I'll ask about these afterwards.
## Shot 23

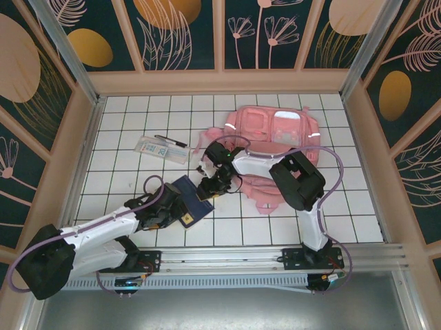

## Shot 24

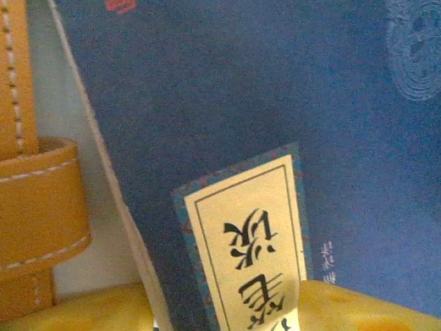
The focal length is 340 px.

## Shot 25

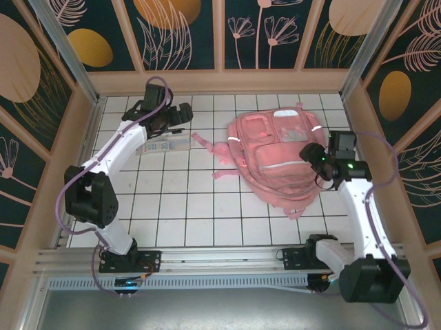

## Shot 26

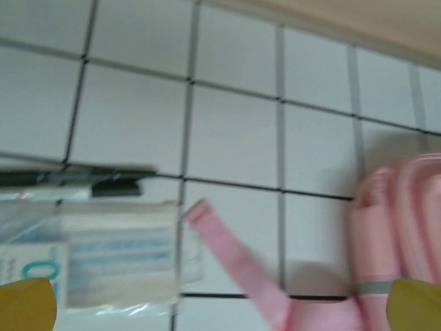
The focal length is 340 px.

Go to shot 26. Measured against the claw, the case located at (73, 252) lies left.
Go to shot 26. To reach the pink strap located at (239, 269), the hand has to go right.
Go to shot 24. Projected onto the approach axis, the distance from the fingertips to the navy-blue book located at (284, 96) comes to 0.2 inches.
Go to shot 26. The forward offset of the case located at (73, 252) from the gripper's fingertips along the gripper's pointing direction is 5.4 inches.
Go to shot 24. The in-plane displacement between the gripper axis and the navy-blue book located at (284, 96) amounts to 0.6 inches right and 2.2 inches up.
